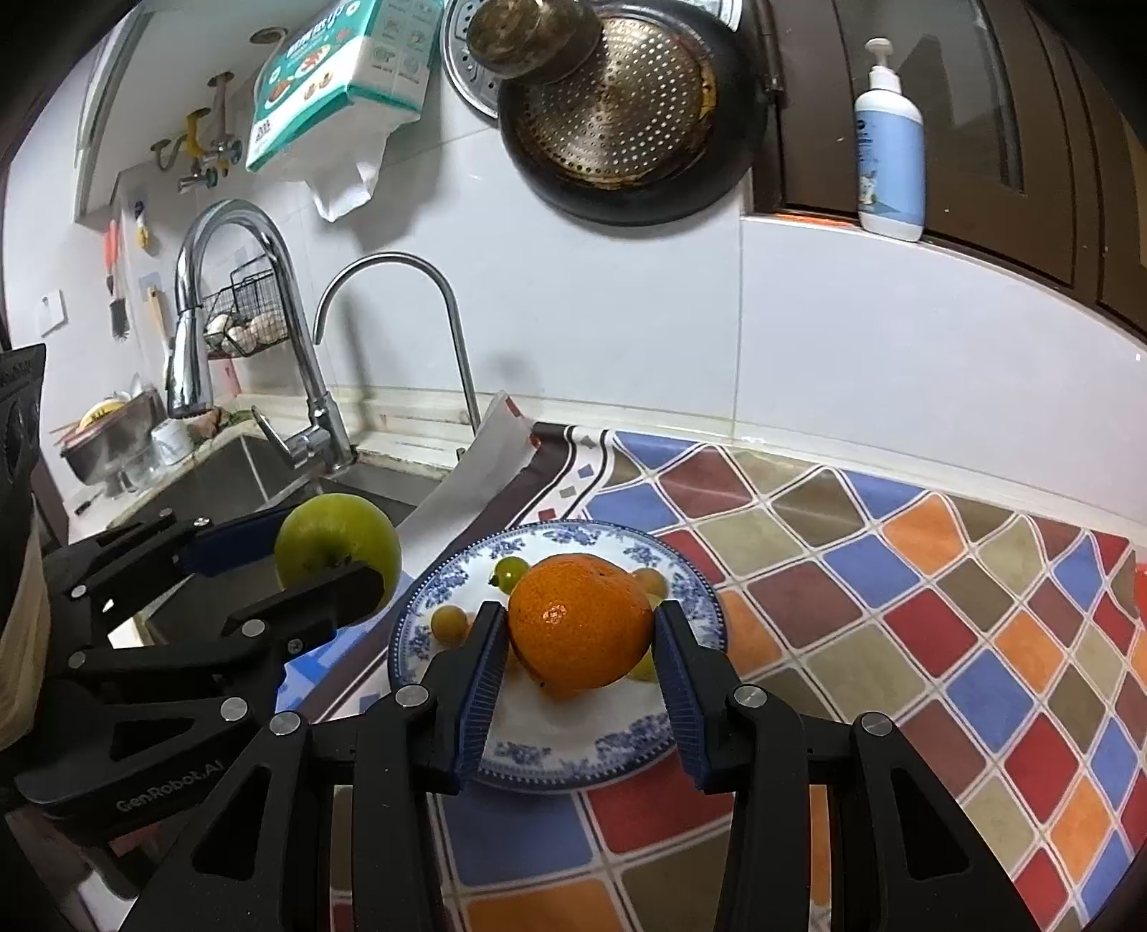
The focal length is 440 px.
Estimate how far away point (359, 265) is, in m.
0.29
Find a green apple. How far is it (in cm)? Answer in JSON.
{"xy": [336, 529], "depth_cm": 13.6}
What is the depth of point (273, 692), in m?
0.08
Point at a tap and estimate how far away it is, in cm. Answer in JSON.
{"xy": [324, 441], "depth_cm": 51.5}
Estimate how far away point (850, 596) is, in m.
0.28
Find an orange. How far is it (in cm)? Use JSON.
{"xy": [579, 613], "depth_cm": 11.0}
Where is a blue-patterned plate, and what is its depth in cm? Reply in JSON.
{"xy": [599, 735], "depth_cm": 21.4}
